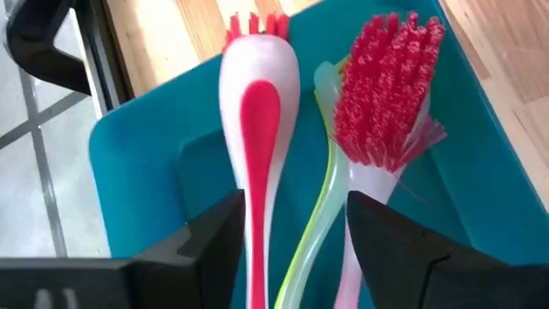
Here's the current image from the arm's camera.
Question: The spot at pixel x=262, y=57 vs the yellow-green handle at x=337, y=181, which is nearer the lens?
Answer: spot at pixel x=262, y=57

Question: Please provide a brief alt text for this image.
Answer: A gripper is positioned above a blue tray holding several long-handled brushes or utensils in white, red, pink and green.

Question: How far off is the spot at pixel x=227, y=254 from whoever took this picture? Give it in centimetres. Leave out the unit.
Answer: 7.7

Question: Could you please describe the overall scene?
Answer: A blue tray rests on a light wooden surface and contains several long-handled items, including a white and red one and a brush with red bristles. Dark gripper fingers extend into view from the bottom of the image, and a grey tiled area is visible on the left.

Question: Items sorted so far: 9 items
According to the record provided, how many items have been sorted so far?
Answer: The record states that 9 items have been sorted so far.

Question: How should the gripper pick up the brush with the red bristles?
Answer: It should grasp the brush gently by its pale handle, keeping clear of the bristles.

